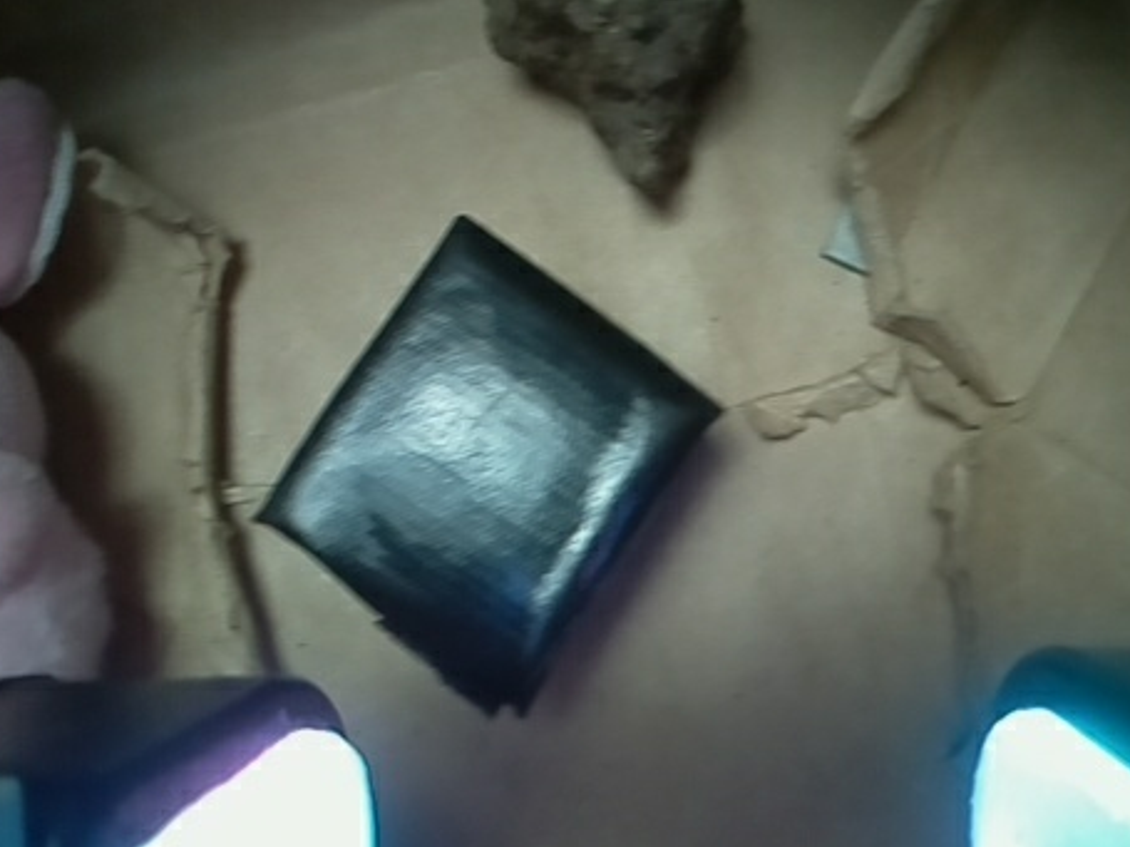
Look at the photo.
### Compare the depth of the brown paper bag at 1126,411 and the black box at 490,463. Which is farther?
the brown paper bag

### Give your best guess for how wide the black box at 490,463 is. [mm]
40 mm

